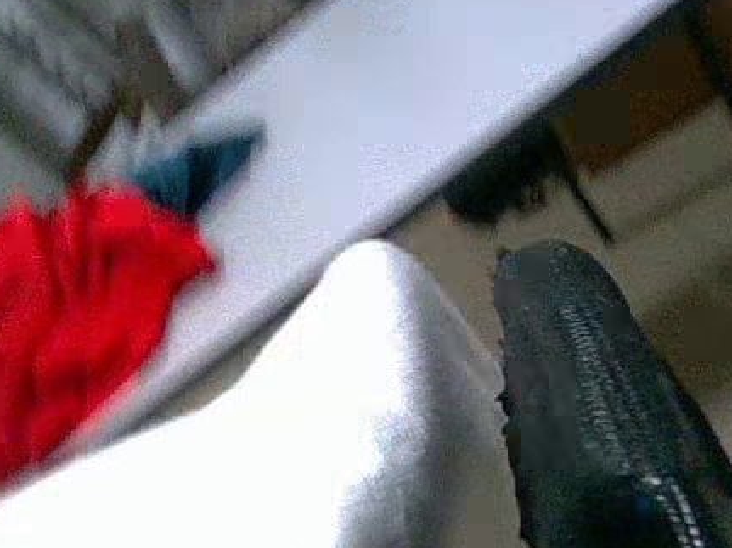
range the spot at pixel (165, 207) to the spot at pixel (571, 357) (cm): 54.9
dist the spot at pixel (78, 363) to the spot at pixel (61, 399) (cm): 2.4
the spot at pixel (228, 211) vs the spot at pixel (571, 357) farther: spot at pixel (228, 211)
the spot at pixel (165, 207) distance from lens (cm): 57.8
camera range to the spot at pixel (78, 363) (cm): 46.1
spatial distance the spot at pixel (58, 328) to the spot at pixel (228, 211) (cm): 14.6
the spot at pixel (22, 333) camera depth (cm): 49.7
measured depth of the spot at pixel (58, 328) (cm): 50.0
